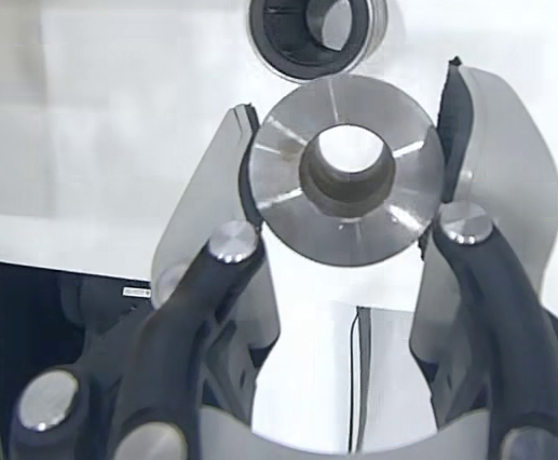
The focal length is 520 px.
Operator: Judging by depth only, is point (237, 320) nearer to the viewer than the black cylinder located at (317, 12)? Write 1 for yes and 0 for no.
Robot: 1
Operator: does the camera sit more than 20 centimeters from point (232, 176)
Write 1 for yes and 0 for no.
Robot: 0
